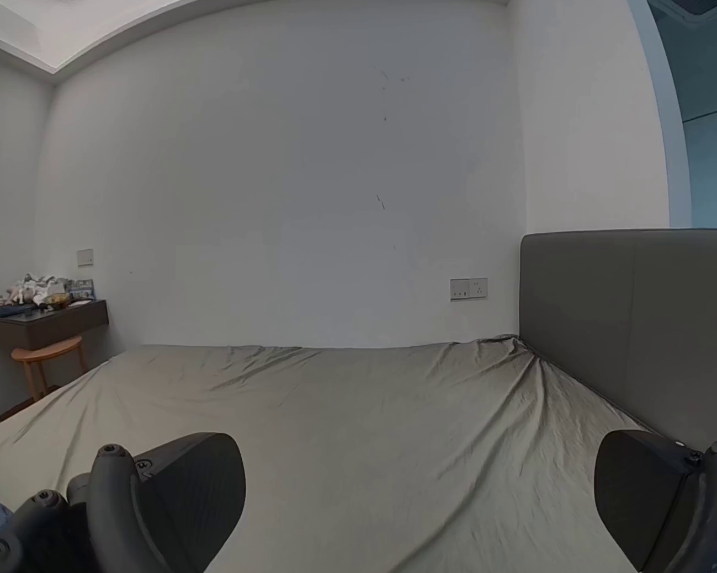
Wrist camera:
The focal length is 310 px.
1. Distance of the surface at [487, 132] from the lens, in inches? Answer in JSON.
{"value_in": 49.4}
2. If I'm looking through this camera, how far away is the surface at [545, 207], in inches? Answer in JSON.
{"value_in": 43.7}
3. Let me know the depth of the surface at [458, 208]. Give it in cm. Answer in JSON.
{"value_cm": 131.1}
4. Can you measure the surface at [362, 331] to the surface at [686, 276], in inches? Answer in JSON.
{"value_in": 48.2}
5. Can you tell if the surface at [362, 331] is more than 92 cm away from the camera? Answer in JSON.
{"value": true}
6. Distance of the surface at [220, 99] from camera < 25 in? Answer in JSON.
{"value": false}
